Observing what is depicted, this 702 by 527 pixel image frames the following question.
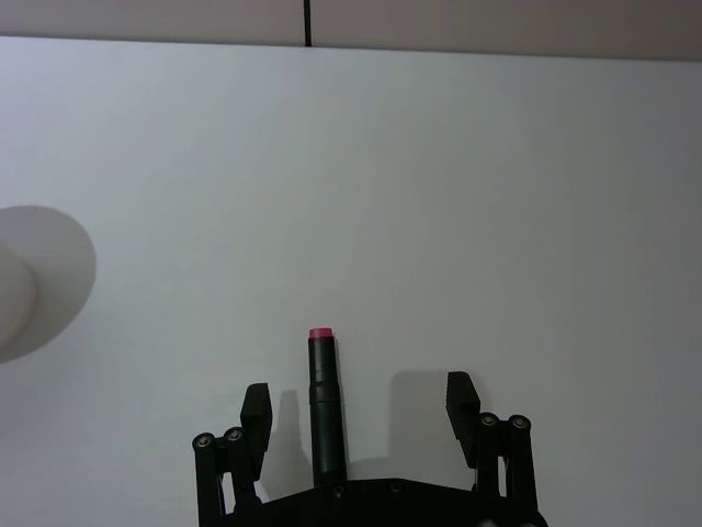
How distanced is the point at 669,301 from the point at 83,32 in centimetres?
44.4

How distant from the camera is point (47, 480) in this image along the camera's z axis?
0.680 ft

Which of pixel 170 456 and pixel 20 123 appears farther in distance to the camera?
pixel 20 123

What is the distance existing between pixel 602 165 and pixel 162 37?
13.18 inches

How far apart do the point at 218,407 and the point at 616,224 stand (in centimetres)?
27.6

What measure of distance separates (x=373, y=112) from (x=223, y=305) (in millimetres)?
170

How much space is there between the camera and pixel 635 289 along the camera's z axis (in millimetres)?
272

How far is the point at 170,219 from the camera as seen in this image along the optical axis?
0.263m

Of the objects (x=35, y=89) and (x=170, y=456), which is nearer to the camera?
(x=170, y=456)

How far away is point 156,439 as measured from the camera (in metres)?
0.218

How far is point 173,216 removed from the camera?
0.264 meters

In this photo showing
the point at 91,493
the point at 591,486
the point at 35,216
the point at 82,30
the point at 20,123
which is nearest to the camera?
the point at 91,493

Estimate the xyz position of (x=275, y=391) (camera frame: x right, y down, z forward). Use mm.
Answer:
(-39, 68, 230)

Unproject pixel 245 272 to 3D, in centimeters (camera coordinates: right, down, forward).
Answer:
(-6.0, 0.5, 25.3)

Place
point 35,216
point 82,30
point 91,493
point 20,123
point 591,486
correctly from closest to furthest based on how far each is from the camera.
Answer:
point 91,493
point 591,486
point 35,216
point 20,123
point 82,30

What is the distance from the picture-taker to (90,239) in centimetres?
25.4

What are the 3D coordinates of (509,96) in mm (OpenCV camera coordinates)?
(121, -125, 321)

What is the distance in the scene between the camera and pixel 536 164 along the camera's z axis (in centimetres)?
30.1

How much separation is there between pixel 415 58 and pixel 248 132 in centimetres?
14.2

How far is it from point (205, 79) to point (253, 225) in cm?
12.6

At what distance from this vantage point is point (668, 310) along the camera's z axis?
269 mm

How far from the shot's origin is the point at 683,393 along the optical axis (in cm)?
25.2

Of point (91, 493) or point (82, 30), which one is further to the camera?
point (82, 30)
